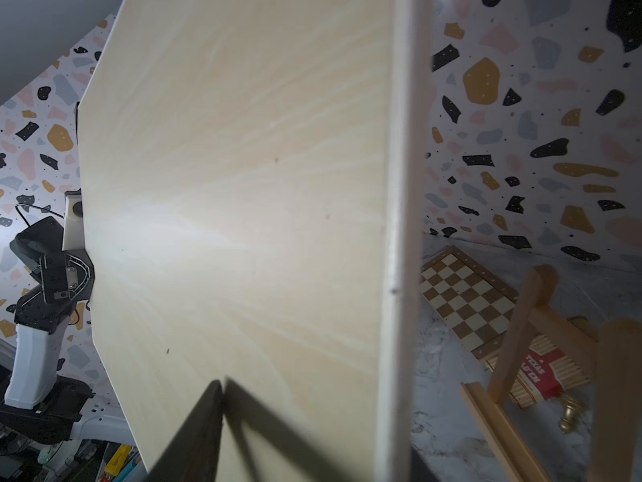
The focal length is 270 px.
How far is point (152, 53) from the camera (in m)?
0.12
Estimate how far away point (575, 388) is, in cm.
35.6
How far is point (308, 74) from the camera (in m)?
0.06
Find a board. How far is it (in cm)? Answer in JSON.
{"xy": [253, 111], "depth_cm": 6.9}
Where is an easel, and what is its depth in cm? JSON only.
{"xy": [604, 365], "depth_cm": 19.4}
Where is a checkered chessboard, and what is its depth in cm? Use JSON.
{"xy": [473, 300], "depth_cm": 49.7}
